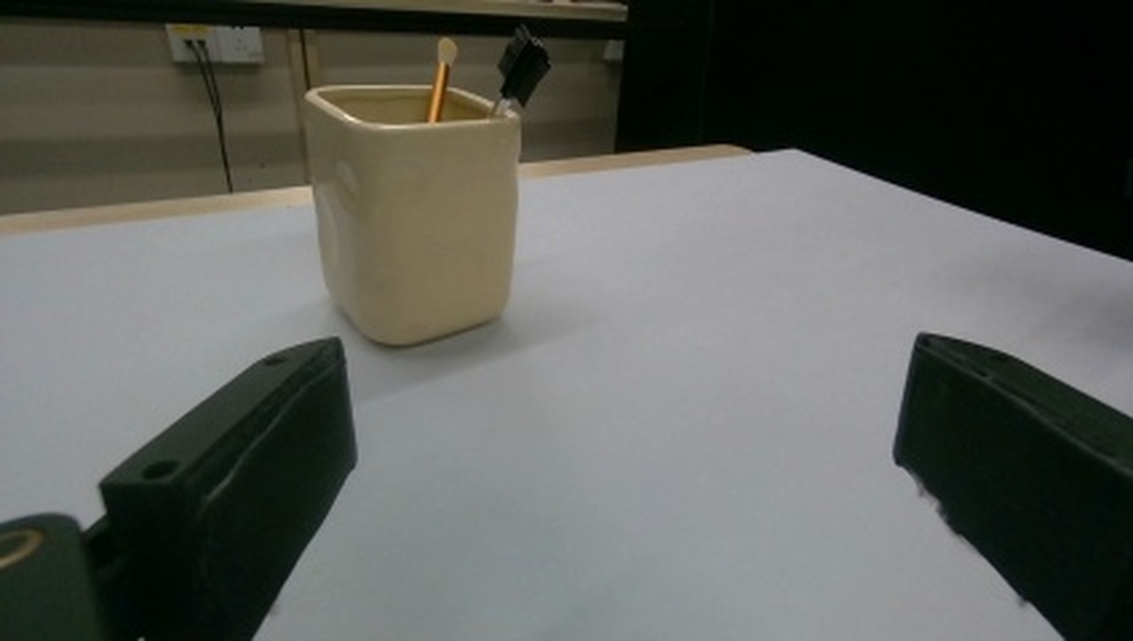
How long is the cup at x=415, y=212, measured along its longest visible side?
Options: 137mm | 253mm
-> 137mm
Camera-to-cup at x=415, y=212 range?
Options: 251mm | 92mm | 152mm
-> 251mm
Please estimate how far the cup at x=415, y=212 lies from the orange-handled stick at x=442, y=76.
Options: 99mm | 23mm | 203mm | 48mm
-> 99mm
